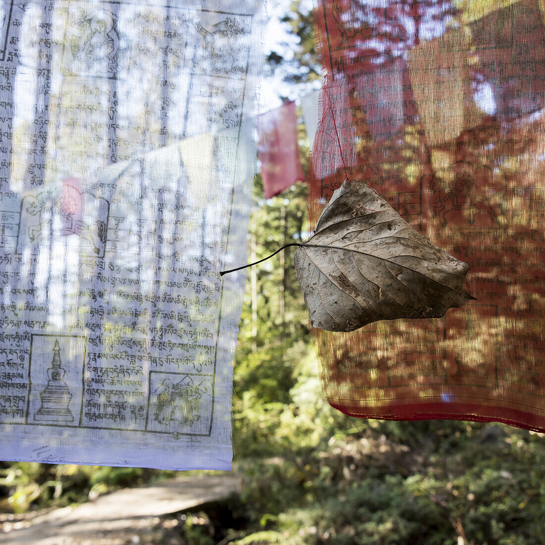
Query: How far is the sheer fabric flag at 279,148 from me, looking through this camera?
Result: approx. 210.9 cm
